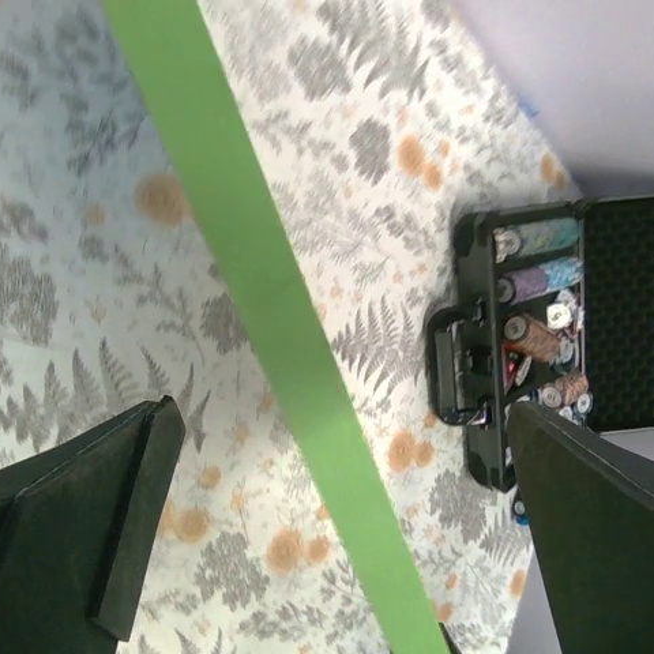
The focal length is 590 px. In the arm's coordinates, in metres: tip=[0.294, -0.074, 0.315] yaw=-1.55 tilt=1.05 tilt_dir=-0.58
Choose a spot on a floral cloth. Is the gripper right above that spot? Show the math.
Floral cloth: at (0, 300)
Going straight down, the gripper lands at: (323, 403)
Gap right in the picture: about -0.004 m
Gap up in the picture: about 0.023 m
Picture right, in the arm's axes = (cos(yaw), sin(yaw)) = (cos(-1.55), sin(-1.55)) = (0.021, -1.000)
Picture up, in the arm's axes = (-sin(yaw), cos(yaw)) = (1.000, 0.021)
Move = gap right * picture right + gap up * picture up = -0.004 * (0.021, -1.000) + 0.023 * (1.000, 0.021) = (0.023, 0.004) m
New position = tip + move = (0.294, -0.074) + (0.023, 0.004) = (0.317, -0.070) m
Distance to move = sqrt(0.023^2 + 0.004^2) = 0.023 m
Lined up (within 0.02 m)? 0.023 >= 0.02, so no
